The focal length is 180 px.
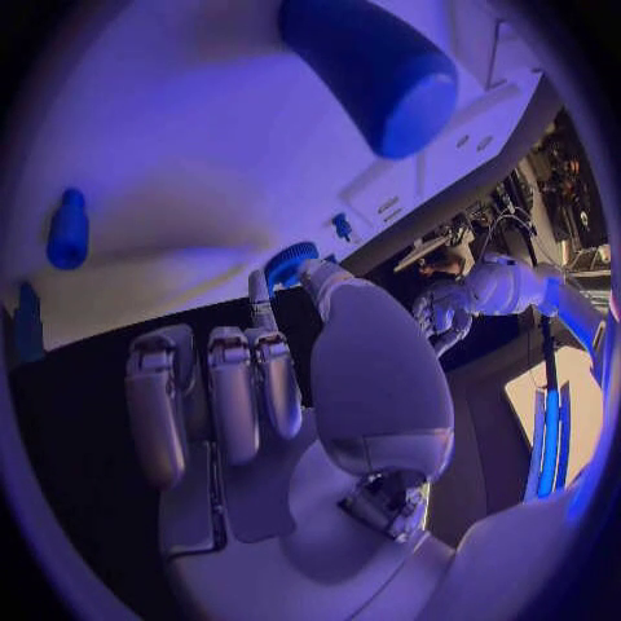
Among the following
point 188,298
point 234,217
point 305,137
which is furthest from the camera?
point 188,298

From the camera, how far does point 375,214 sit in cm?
16.0

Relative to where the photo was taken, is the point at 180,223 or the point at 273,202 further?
the point at 273,202

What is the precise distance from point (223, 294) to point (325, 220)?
12.3 cm

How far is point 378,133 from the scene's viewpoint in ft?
0.064

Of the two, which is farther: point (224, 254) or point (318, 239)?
point (318, 239)

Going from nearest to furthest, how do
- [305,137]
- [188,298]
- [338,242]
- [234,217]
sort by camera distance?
[305,137] → [234,217] → [188,298] → [338,242]

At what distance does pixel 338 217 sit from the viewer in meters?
0.149

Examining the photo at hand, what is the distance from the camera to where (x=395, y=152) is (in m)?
0.022

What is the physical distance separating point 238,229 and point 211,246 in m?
0.020

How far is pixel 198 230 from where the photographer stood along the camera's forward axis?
0.262 feet

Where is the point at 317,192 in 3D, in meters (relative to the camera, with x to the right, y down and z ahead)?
(0.008, -0.063, 0.106)

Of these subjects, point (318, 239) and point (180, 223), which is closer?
point (180, 223)

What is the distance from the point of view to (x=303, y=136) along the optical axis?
2.37 inches

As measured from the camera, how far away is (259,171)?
6.6cm

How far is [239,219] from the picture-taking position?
0.092 meters

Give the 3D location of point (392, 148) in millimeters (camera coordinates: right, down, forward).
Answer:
(14, -21, 22)

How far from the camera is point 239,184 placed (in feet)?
0.220

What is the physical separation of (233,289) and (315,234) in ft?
0.323

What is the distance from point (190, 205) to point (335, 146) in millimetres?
74

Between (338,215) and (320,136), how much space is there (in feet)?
0.285

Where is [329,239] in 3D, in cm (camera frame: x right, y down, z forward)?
(2.7, -6.5, 19.3)

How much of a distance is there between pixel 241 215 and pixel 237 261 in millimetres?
54
